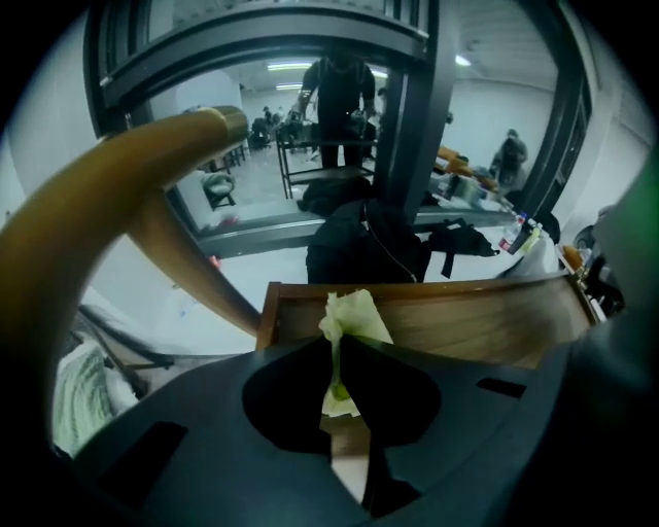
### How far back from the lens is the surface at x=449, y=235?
58.8 centimetres

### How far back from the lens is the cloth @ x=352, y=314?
10.9 centimetres

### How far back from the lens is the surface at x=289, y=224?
58.9 centimetres

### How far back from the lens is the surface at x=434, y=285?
12.8 centimetres

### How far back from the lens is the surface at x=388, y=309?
12.7 centimetres

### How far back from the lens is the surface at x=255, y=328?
10.5 centimetres

